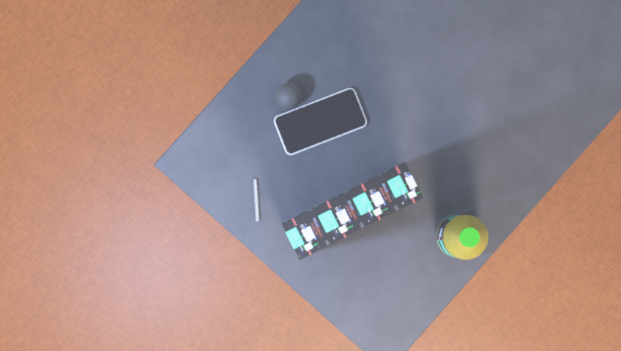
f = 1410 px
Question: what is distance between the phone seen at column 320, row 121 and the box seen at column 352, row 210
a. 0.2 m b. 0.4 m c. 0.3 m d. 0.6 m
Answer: c

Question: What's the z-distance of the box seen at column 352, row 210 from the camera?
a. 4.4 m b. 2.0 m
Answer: b

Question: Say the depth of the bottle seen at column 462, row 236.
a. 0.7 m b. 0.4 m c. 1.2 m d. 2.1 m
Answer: d

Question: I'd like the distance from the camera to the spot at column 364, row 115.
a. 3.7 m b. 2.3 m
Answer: b

